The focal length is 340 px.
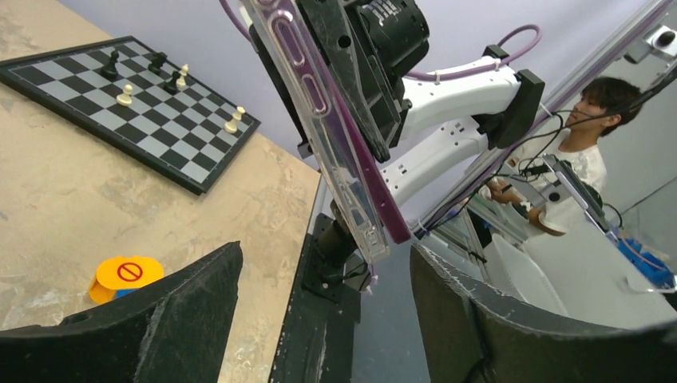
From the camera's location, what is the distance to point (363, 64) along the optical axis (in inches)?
8.74

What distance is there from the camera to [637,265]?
7.186ft

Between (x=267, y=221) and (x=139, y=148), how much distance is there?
0.740 feet

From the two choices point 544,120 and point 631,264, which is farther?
point 631,264

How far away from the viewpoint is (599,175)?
141.1cm

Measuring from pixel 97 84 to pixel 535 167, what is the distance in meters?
0.881

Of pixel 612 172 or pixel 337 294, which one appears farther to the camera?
pixel 612 172

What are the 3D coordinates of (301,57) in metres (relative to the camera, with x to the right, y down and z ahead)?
(-0.011, -0.036, 0.089)

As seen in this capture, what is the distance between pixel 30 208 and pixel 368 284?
0.488 metres

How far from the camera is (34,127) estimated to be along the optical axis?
445mm

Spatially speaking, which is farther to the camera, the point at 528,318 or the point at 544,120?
the point at 544,120

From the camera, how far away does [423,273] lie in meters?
0.122

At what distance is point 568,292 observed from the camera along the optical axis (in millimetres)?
2176

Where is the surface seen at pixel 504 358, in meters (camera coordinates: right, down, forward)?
(0.030, 0.030, 0.063)

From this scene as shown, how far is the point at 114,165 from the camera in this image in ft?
1.577

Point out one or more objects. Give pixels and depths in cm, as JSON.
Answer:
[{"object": "person", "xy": [587, 120], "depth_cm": 141.0}]

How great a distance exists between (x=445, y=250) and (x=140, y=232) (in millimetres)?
747

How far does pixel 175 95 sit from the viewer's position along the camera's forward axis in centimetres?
65.7
